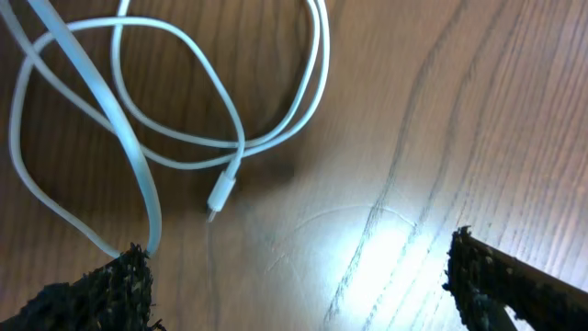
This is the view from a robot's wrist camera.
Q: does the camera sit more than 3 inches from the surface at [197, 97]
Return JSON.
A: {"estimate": true}
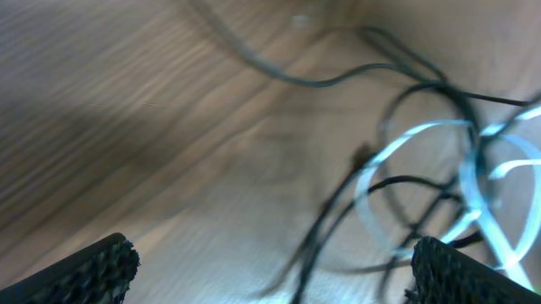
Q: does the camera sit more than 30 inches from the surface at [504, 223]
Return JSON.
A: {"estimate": false}
